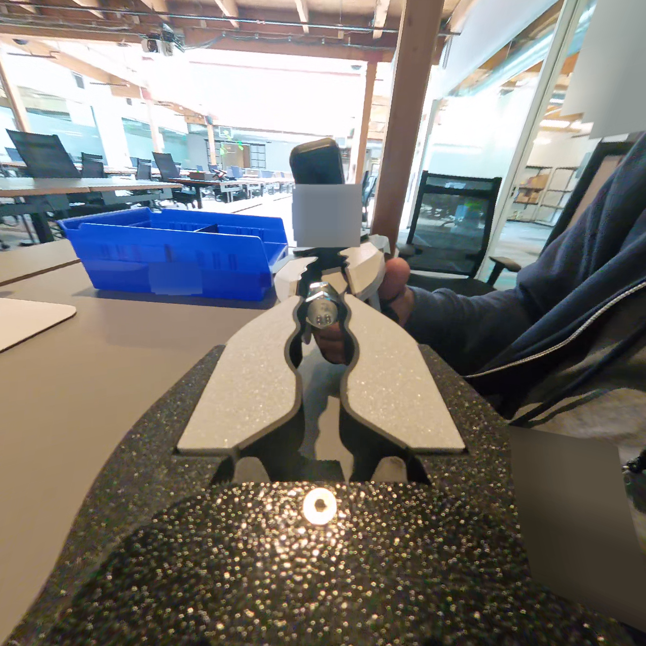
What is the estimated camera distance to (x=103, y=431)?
0.680 feet

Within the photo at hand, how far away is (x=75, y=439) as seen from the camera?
0.200 metres

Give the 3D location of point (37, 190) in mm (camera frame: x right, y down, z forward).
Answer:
(-1628, -754, 1544)

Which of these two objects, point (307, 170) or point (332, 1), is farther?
point (332, 1)

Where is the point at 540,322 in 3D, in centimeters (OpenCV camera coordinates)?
(22.1, -0.1, 27.5)

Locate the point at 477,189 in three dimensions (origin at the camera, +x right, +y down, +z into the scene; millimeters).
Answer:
(856, -737, 1501)

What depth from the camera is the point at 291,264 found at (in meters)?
0.216

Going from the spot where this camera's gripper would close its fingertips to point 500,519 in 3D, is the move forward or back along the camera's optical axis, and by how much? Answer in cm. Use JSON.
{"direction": "back", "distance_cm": 9.2}

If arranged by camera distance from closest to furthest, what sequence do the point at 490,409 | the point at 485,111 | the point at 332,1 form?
1. the point at 490,409
2. the point at 485,111
3. the point at 332,1

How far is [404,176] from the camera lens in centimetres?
163.4

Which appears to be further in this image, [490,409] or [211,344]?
[211,344]

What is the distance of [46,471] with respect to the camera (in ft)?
0.583

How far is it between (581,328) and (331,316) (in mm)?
240

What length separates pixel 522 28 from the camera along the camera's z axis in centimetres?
266.1

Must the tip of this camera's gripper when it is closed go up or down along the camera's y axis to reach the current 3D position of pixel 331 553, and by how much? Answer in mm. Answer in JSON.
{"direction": "down", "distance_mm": 48}

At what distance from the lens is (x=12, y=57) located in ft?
15.222

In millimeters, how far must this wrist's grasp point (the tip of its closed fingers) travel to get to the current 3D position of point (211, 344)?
224

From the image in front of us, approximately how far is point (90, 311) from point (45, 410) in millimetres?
195

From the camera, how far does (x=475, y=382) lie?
29.8cm

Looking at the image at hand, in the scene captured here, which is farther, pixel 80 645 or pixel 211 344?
pixel 211 344

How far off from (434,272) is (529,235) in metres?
3.048

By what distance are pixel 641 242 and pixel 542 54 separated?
4.171 metres

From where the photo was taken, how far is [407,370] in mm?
83

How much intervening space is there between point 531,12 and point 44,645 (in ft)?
14.145

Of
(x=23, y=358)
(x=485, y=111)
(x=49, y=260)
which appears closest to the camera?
(x=23, y=358)

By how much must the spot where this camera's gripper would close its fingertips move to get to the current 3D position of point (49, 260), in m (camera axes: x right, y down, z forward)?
(-0.530, -0.109, 0.383)

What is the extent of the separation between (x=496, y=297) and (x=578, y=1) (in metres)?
3.351
